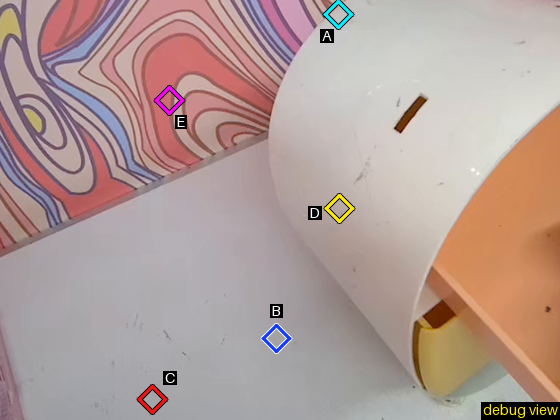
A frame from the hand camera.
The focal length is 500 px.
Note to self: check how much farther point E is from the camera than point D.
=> 32.2 cm
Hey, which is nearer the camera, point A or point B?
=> point A
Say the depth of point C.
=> 47.3 cm
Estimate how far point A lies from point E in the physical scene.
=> 34.4 cm
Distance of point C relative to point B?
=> 12.7 cm
